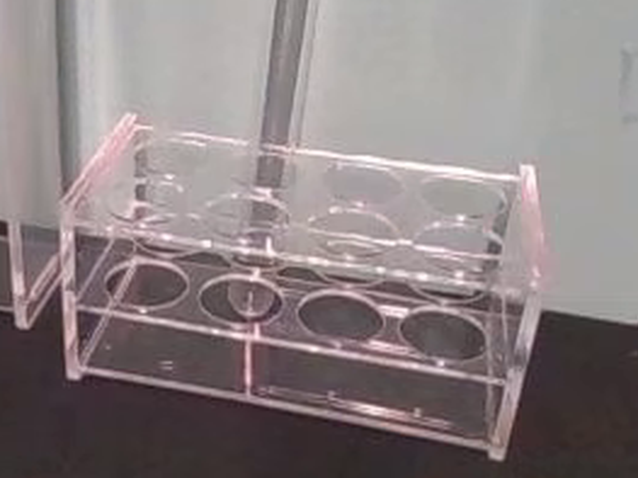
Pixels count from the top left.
From the viewpoint of this photo, the spot at (559, 260) is 39.6 centimeters away.
From the viewpoint of this photo, the spot at (345, 3) is 35.2 centimeters away.
From the viewpoint of this photo, the spot at (379, 47) is 35.9 centimeters away.
